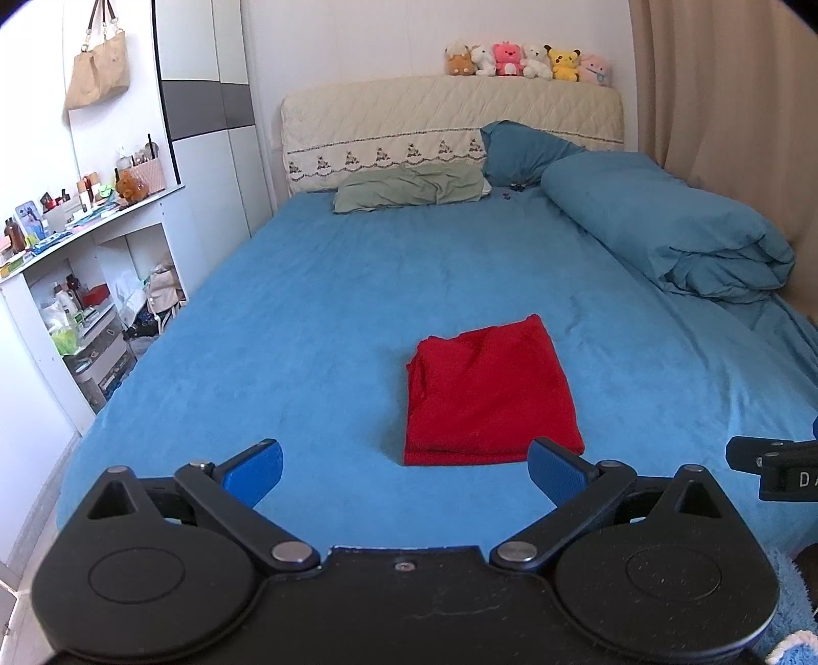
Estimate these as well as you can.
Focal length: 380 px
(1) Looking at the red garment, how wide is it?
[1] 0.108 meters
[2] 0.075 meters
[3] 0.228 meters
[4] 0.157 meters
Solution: 3
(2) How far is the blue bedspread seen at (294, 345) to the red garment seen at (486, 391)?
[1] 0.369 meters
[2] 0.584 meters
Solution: 1
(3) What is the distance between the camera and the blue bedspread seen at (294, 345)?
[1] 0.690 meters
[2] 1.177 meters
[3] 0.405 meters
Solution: 1
